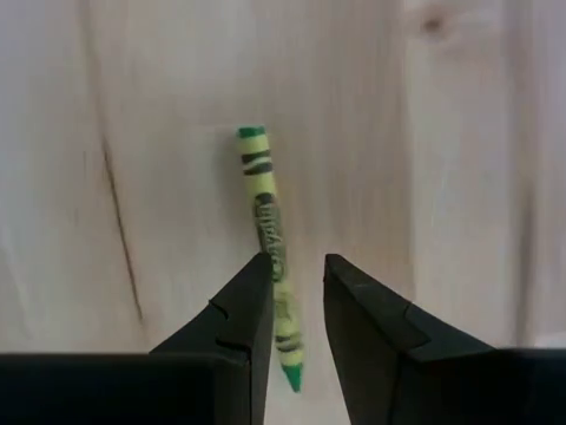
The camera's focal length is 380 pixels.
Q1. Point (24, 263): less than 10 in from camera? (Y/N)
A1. Y

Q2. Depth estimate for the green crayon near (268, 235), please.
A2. approx. 4.7 in

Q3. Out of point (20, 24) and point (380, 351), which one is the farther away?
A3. point (20, 24)

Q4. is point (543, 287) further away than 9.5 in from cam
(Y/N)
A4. N

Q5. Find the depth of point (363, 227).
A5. approx. 5.0 in

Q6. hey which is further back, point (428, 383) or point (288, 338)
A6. point (288, 338)

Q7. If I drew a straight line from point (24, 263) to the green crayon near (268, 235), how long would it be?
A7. approx. 3.2 in

